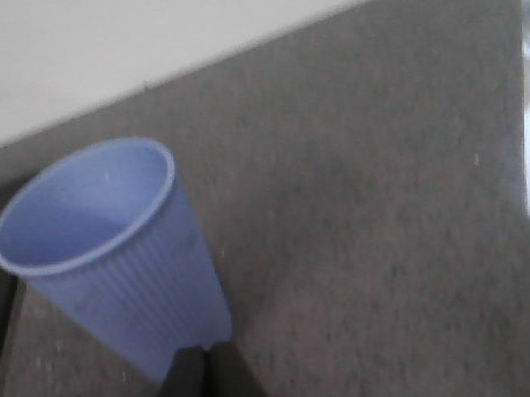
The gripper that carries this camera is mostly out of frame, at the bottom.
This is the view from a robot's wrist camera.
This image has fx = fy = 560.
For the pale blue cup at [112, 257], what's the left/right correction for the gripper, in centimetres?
left: 3.4 centimetres

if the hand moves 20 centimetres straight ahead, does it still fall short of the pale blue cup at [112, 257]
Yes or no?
no

